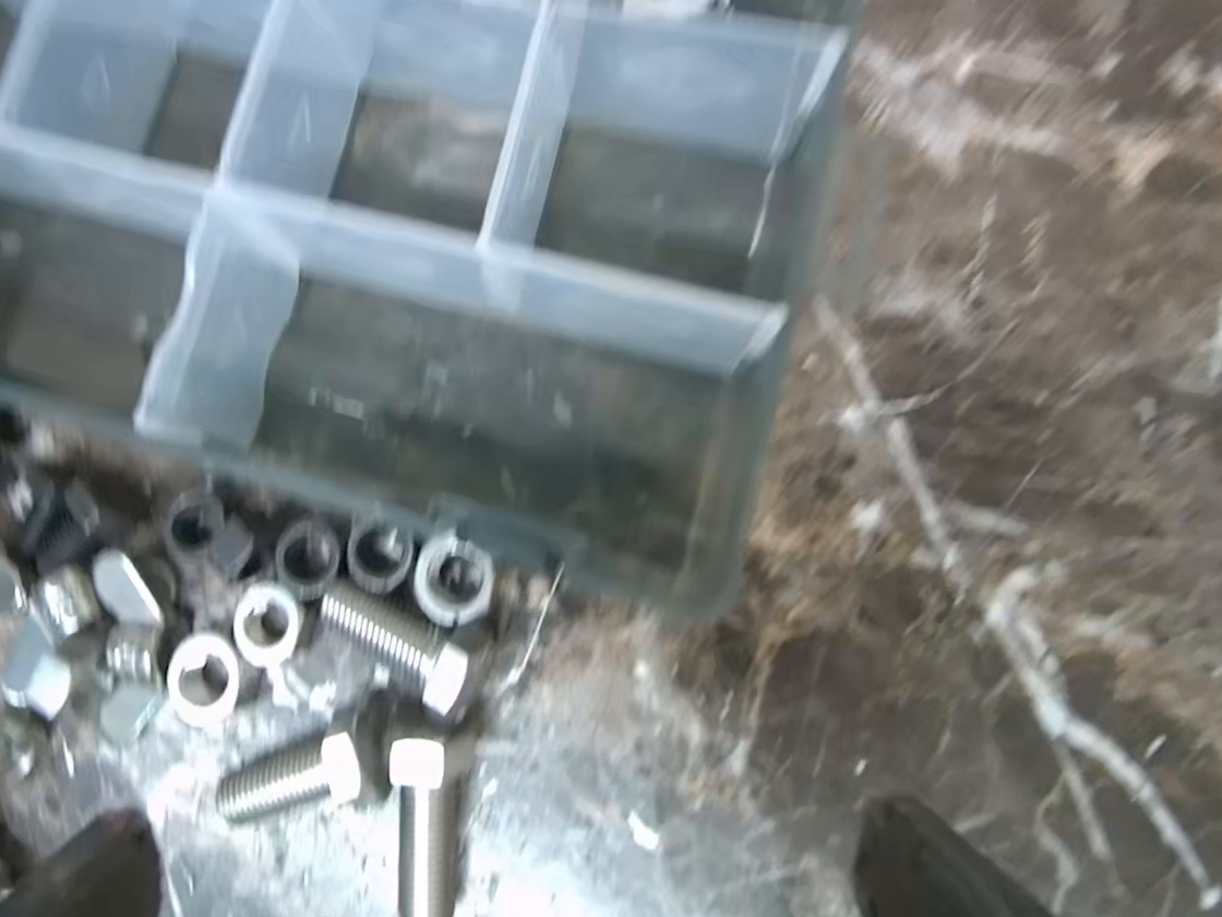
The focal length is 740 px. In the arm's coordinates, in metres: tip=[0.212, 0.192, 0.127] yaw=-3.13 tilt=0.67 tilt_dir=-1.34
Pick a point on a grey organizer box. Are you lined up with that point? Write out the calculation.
Grey organizer box: at (378, 91)
Spot straight below the gripper: (574, 688)
Offset right in the image: about -0.064 m
Offset up in the image: about 0.182 m
Image right, in the arm's axes = (cos(yaw), sin(yaw)) = (cos(-3.13), sin(-3.13)) = (-1.000, -0.012)
Image up, in the arm's axes = (-sin(yaw), cos(yaw)) = (0.012, -1.000)
Move = offset right * image right + offset up * image up = -0.064 * (-1.000, -0.012) + 0.182 * (0.012, -1.000) = (0.066, -0.181) m
Goal = tip + move = (0.212, 0.192) + (0.066, -0.181) = (0.278, 0.011) m
Length of the move = sqrt(0.066^2 + (-0.181)^2) = 0.193 m
Lined up (within 0.02 m)? 0.193 >= 0.02, so no
